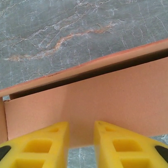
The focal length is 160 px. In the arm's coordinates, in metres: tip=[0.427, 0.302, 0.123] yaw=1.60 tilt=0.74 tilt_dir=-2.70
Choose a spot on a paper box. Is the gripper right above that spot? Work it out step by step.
Paper box: at (133, 98)
Where the gripper would land: (82, 128)
Offset right in the image ≈ 0.030 m
Offset up in the image ≈ 0.017 m
Image right, in the arm's axes = (cos(yaw), sin(yaw)) = (cos(1.60), sin(1.60)) = (-0.029, 1.000)
Image up, in the arm's axes = (-sin(yaw), cos(yaw)) = (-1.000, -0.029)
Move = offset right * image right + offset up * image up = 0.030 * (-0.029, 1.000) + 0.017 * (-1.000, -0.029) = (-0.018, 0.030) m
Target = tip + move = (0.427, 0.302) + (-0.018, 0.030) = (0.409, 0.332) m
Distance to move = sqrt((-0.018)^2 + 0.030^2) = 0.035 m
Lined up (within 0.02 m)? 0.035 >= 0.02, so no
